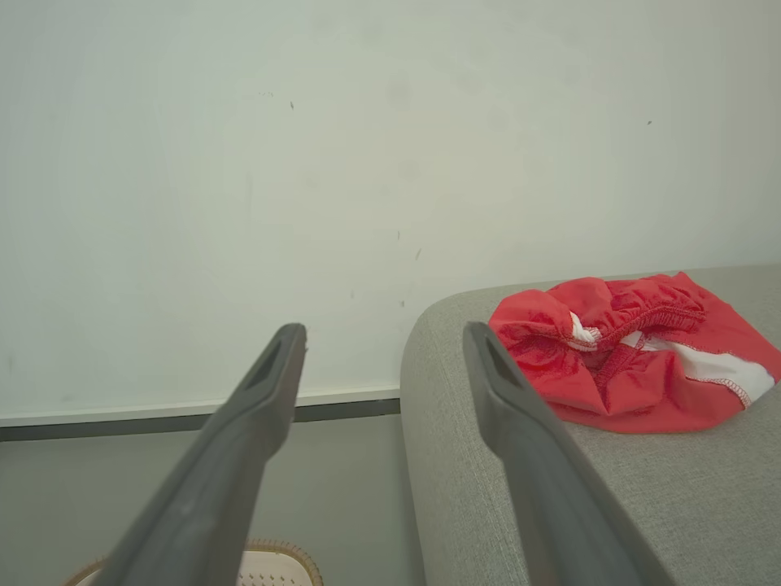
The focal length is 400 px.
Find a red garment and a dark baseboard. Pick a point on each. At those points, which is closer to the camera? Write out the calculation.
Red garment: pixel (642, 356), depth ≈ 31.9 cm
Dark baseboard: pixel (363, 408), depth ≈ 81.5 cm
Comparison: 31.9 < 81.5
Answer: red garment
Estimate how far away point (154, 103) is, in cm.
56.8
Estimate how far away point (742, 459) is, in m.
0.260
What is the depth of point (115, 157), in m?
0.595
